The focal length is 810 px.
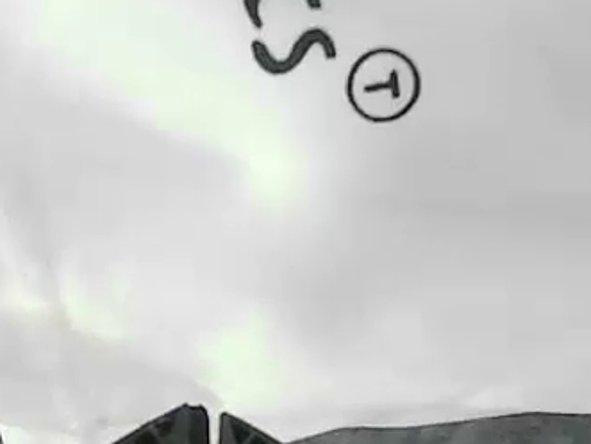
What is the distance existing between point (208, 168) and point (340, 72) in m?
0.033

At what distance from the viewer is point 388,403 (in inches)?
7.66

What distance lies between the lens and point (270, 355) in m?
0.188

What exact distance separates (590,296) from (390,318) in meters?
0.043

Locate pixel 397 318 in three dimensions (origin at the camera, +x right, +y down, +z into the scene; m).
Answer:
(0.023, 0.022, 0.186)

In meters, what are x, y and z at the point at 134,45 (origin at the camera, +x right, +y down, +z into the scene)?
(-0.032, -0.035, 0.161)

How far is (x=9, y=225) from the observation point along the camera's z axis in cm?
17.4

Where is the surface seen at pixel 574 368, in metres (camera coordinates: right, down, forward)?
(0.064, 0.034, 0.191)

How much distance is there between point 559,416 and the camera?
199mm

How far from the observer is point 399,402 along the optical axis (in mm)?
194

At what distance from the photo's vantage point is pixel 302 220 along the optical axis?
0.176 meters

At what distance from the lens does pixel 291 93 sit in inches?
6.56

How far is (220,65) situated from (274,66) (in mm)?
11

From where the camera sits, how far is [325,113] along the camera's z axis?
16.8 centimetres

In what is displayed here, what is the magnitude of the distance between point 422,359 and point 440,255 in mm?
27

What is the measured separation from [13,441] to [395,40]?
0.436 ft

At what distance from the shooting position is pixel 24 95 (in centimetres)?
16.4

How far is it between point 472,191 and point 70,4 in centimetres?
9.0
